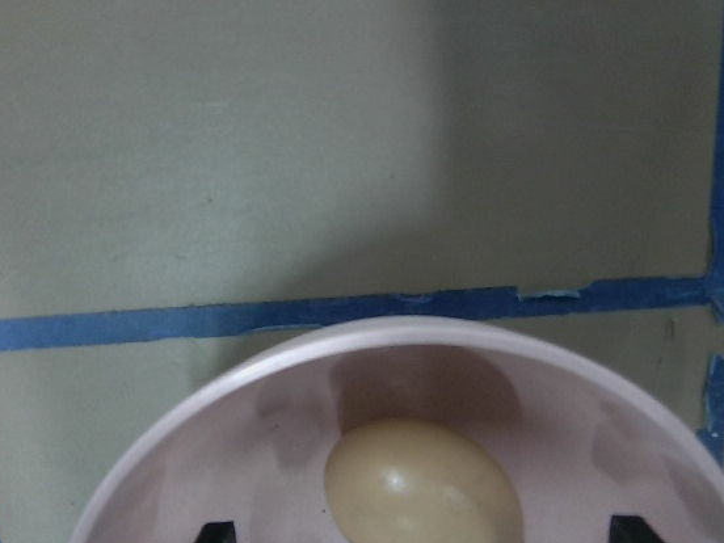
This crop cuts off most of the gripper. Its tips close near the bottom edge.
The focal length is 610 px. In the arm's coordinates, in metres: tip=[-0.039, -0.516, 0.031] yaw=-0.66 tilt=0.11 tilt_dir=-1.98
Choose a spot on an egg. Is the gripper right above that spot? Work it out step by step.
Egg: at (422, 502)
Going straight down, the gripper lands at: (417, 535)
Error right in the picture ≈ 0.001 m
Error up in the picture ≈ 0.010 m
Picture right, in the arm's axes = (cos(yaw), sin(yaw)) = (cos(-0.66), sin(-0.66)) = (0.790, -0.613)
Picture up, in the arm's axes = (-sin(yaw), cos(yaw)) = (0.613, 0.790)
Move = error right × picture right + error up × picture up = 0.001 × (0.790, -0.613) + 0.010 × (0.613, 0.790) = (0.007, 0.007) m
Target = tip + move = (-0.039, -0.516) + (0.007, 0.007) = (-0.032, -0.509) m
Distance to move = √(0.007² + 0.007²) = 0.010 m
Lined up (within 0.02 m)? 0.010 < 0.02, so yes
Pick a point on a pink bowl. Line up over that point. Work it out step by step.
Pink bowl: at (564, 408)
Going straight down, the gripper lands at: (417, 535)
Error right in the picture ≈ 0.043 m
Error up in the picture ≈ 0.028 m
Picture right, in the arm's axes = (cos(yaw), sin(yaw)) = (cos(-0.66), sin(-0.66)) = (0.790, -0.613)
Picture up, in the arm's axes = (-sin(yaw), cos(yaw)) = (0.613, 0.790)
Move = error right × picture right + error up × picture up = 0.043 × (0.790, -0.613) + 0.028 × (0.613, 0.790) = (0.051, -0.004) m
Target = tip + move = (-0.039, -0.516) + (0.051, -0.004) = (0.012, -0.520) m
Distance to move = √(0.051² + (-0.004)²) = 0.051 m
Lined up already (within 0.02 m)? 0.051 ≥ 0.02, so no
